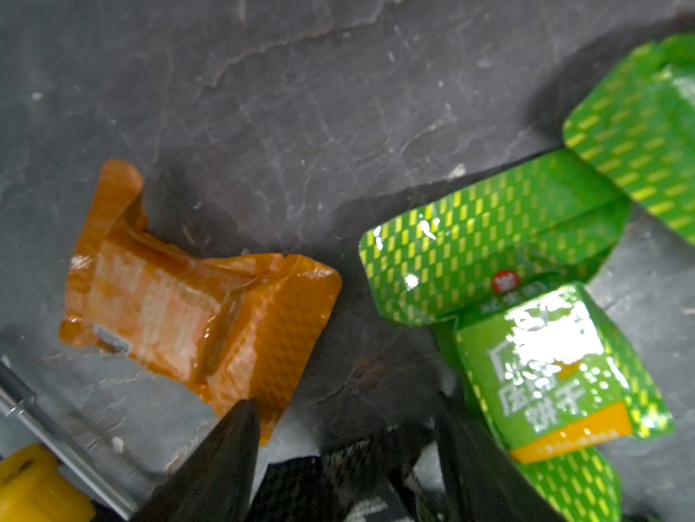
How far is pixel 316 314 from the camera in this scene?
90 millimetres

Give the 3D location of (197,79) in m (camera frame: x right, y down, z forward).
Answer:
(-0.045, -0.052, 0.086)

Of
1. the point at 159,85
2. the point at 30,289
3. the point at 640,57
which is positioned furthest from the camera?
the point at 30,289

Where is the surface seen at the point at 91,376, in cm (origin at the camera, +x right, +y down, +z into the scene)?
(-10.7, 4.5, 12.1)

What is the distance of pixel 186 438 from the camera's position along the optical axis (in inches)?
4.82

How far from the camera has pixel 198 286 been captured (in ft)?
0.283

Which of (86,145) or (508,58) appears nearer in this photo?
(508,58)

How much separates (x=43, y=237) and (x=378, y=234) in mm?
126

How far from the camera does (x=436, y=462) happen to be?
0.356 feet

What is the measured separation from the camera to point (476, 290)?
81 mm

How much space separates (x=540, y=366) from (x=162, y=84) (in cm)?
13.2

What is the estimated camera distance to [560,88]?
0.076 metres

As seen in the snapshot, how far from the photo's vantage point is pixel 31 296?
0.115m

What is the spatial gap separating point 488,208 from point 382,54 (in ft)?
0.160

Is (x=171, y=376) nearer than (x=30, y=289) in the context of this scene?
Yes

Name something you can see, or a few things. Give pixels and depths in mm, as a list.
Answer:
- black cookie (350, 479): 100 mm

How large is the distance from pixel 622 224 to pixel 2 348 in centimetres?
22.8

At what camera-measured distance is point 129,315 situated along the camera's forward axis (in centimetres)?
8.9
